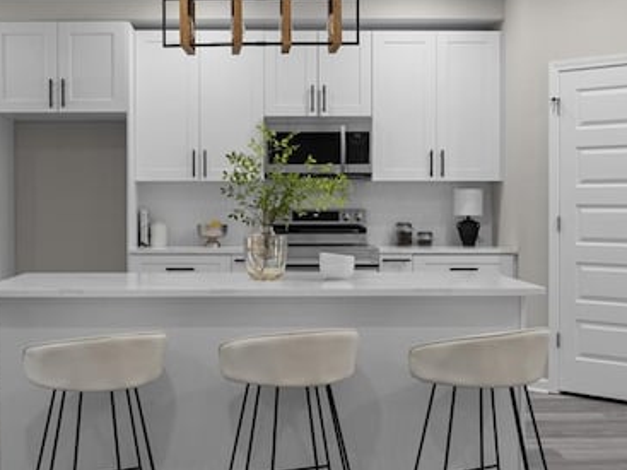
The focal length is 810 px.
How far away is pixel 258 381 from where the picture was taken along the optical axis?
9.33 ft

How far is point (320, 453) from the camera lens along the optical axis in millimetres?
3280

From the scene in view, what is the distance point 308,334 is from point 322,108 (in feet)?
10.1

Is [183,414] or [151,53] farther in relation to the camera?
[151,53]

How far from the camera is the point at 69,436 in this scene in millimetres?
3204

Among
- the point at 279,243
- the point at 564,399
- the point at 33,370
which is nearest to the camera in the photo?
the point at 33,370

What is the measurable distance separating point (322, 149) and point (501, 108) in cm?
128

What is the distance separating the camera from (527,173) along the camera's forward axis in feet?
17.7

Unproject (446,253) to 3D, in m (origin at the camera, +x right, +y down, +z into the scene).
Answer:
(0.89, 0.12, 5.52)

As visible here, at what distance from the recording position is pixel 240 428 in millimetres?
3169

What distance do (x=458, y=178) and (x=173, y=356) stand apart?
3.09m

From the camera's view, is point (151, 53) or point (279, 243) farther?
point (151, 53)

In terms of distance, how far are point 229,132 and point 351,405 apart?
9.21 feet

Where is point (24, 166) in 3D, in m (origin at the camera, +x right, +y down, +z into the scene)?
(-2.16, -0.51, 5.90)

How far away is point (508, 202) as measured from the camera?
223 inches

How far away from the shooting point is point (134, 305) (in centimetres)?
320

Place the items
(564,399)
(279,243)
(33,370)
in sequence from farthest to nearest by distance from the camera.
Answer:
(564,399)
(279,243)
(33,370)

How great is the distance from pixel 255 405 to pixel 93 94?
3.22 m

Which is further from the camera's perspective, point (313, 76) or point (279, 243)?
point (313, 76)

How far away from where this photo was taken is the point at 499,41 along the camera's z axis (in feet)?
18.8

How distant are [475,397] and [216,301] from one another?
43.7 inches

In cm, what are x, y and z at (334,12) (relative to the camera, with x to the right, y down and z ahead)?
(8, -89, 320)

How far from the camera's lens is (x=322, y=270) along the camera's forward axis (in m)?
3.55
